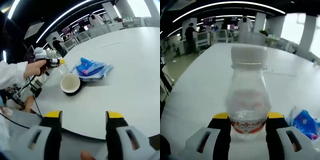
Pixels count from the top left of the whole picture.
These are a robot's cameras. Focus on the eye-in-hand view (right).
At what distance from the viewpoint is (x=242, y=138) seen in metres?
0.130

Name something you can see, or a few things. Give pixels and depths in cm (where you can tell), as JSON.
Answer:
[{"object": "clear plastic bottle", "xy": [248, 97]}, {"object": "white table", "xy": [206, 90], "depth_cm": 24.2}]

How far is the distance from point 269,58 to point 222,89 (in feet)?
1.455

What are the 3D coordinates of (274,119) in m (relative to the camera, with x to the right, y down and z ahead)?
(0.042, 0.050, 0.071)

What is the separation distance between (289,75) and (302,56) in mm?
2757

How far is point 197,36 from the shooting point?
6.055 feet

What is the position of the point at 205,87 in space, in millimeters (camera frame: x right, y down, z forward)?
(-135, 28, 251)

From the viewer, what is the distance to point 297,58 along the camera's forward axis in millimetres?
678

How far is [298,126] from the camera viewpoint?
11.3 centimetres

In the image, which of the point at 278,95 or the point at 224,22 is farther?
the point at 224,22

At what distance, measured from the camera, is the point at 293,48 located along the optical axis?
6.582 ft

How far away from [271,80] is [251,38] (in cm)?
102.3

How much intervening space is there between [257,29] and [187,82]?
218.76 inches

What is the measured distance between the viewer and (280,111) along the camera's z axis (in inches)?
7.40

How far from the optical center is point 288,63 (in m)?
0.499

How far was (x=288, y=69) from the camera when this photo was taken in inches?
16.03

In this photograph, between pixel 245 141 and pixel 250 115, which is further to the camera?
pixel 245 141

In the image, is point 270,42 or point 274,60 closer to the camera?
point 274,60
